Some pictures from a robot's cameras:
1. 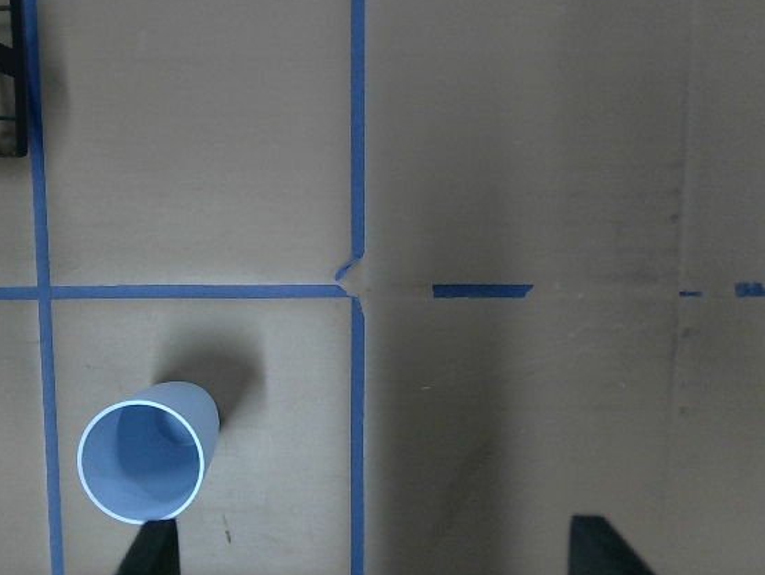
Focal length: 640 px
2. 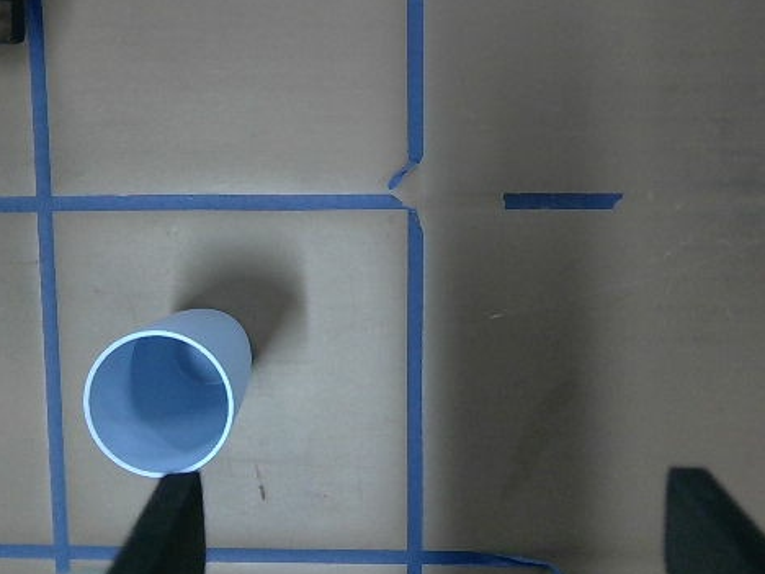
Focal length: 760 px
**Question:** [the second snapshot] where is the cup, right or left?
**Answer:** left

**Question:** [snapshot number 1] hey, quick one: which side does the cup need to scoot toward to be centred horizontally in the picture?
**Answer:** right

